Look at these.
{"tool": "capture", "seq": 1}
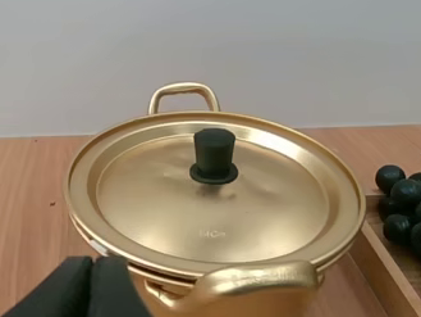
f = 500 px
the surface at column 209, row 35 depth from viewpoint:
460mm
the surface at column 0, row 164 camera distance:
431mm
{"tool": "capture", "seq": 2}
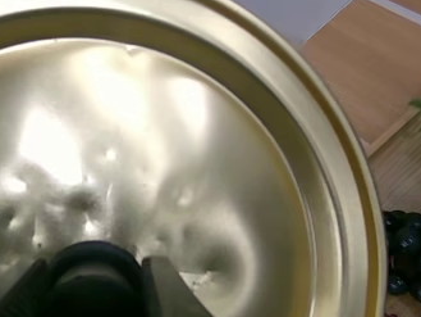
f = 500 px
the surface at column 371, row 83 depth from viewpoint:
552mm
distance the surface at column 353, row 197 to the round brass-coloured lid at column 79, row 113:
95mm
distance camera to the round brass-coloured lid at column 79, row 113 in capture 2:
160mm
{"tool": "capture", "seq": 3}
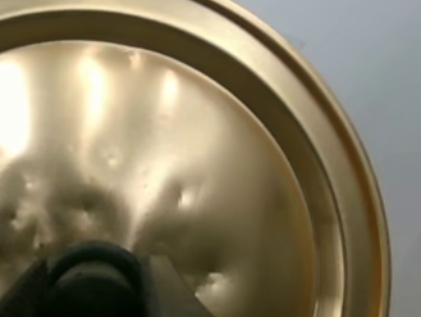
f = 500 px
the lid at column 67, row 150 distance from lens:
160mm
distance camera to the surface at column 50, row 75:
163mm
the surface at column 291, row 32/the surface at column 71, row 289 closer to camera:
the surface at column 71, row 289
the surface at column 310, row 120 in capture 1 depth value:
527mm
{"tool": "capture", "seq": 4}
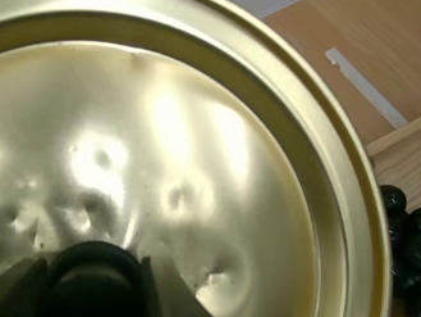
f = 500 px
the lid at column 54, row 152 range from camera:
160mm
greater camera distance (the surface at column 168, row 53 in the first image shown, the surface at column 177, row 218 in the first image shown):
the surface at column 168, row 53 in the first image shown
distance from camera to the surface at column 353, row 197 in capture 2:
171mm
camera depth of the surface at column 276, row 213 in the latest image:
174mm
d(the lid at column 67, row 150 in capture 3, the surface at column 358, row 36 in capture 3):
393mm
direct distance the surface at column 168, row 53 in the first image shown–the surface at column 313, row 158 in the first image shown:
197mm
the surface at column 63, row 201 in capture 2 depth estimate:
156mm
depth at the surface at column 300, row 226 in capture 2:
174mm
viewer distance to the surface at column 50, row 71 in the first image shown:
450mm
